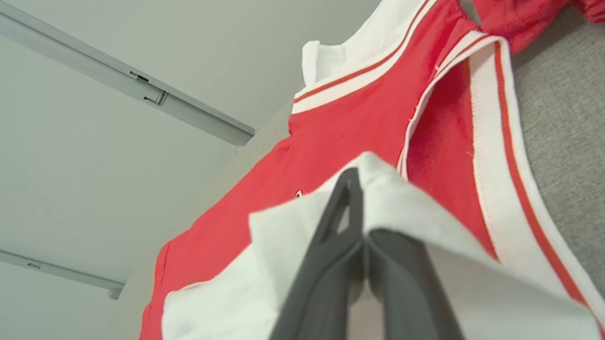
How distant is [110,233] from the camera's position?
1.21 meters

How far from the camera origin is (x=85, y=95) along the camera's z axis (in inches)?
32.26

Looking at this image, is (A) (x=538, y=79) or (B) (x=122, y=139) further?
(B) (x=122, y=139)

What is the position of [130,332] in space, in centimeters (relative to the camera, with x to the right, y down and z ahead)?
(-21.8, 20.9, 57.4)

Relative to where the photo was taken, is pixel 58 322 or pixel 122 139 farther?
pixel 58 322

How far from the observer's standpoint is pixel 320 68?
0.31m

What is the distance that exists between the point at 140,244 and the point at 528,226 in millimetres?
1247

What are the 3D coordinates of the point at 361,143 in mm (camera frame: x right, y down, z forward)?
(33, -15, 230)

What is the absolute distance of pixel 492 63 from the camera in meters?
0.16

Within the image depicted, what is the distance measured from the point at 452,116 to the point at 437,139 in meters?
0.01

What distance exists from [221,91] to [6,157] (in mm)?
534

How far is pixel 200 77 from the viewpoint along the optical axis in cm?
77.3

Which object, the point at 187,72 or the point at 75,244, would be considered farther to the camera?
the point at 75,244

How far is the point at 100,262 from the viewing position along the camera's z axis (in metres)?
1.36

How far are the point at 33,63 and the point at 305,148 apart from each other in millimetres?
696

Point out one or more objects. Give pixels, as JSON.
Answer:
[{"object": "white sleeve", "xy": [283, 248]}]

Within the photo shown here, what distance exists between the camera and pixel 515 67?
0.549 ft

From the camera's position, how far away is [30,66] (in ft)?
2.53
